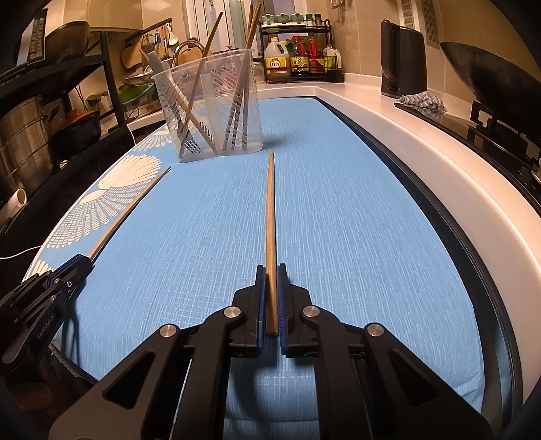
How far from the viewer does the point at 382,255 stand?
13.2 centimetres

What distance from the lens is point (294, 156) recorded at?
0.267 metres

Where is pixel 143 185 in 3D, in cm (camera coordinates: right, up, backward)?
(-18.6, 5.3, -26.2)

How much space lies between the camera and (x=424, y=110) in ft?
1.182

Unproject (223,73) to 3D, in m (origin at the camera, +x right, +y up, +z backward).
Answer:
(-0.063, 0.197, -0.221)

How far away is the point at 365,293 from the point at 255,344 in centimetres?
7.9

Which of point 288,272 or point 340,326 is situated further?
point 288,272

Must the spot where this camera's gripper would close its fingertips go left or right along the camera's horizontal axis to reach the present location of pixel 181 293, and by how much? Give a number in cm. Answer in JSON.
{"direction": "left", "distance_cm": 6.1}

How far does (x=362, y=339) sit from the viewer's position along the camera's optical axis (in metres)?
0.065

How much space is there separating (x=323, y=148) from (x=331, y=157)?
1.28 inches

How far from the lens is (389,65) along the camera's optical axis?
1.218 ft

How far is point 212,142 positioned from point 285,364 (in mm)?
294

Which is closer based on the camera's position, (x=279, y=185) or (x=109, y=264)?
(x=109, y=264)

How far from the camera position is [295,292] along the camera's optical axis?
96 mm

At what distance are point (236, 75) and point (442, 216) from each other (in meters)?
0.286

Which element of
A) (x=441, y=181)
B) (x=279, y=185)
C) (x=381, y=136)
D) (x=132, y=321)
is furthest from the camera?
(x=381, y=136)

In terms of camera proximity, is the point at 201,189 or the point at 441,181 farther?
the point at 201,189

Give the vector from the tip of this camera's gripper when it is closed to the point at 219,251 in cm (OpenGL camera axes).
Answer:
(-3.9, 1.4, -2.1)

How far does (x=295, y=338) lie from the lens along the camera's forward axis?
6.8 cm

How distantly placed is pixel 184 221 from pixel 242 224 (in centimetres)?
5.8

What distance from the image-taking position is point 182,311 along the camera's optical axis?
0.114 meters

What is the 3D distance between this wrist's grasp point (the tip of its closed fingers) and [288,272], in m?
0.012

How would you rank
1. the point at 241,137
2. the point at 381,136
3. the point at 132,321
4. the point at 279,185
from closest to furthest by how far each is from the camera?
the point at 132,321
the point at 279,185
the point at 381,136
the point at 241,137

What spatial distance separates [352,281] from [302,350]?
0.069 metres

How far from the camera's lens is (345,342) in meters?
0.060

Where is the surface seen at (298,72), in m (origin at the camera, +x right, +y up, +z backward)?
(0.149, 0.794, -0.899)

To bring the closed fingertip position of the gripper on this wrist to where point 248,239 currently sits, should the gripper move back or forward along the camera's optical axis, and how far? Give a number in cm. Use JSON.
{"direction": "forward", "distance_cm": 3.0}
